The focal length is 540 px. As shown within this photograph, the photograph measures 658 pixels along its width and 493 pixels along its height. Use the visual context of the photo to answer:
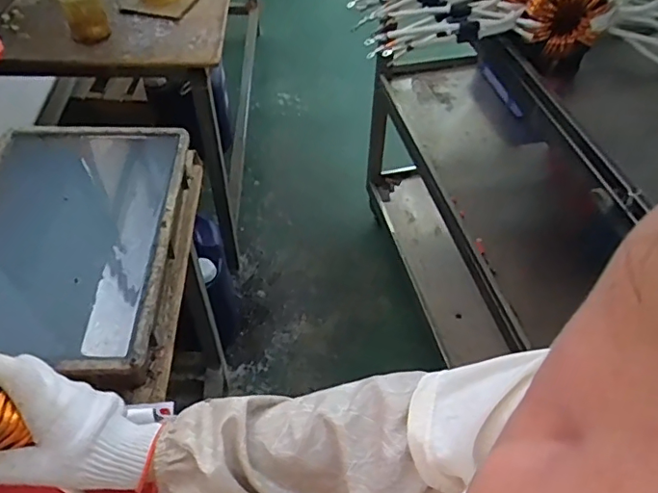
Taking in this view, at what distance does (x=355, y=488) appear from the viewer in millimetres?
402

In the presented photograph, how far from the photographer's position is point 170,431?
43.8 centimetres

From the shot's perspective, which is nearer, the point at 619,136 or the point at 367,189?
the point at 619,136

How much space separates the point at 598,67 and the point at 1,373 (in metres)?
0.896

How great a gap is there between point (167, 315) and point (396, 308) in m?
1.043

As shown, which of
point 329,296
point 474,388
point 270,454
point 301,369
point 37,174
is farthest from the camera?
point 329,296

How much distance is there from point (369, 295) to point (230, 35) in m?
1.417

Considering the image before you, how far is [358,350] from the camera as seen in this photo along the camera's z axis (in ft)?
5.285

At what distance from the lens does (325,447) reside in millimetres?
423

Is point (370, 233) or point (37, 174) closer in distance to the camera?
point (37, 174)

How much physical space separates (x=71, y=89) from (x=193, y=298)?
134.4cm

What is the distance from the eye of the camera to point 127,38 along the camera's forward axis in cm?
123.4

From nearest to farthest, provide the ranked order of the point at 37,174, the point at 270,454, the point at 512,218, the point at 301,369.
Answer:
the point at 270,454
the point at 37,174
the point at 512,218
the point at 301,369

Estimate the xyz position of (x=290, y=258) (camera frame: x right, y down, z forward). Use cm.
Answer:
(-12.7, 4.2, 179.2)

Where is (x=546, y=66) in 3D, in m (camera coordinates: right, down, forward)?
(0.337, -0.277, 0.852)

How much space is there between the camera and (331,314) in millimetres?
1690

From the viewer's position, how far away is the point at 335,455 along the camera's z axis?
422mm

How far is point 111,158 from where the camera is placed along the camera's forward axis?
85.7 cm

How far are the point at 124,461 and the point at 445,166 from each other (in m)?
1.063

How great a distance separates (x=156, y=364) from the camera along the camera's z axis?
2.308ft

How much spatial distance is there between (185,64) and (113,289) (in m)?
0.663

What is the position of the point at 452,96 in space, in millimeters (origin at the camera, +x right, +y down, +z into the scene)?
(342, -413, 1524)

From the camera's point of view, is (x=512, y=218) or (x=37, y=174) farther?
(x=512, y=218)
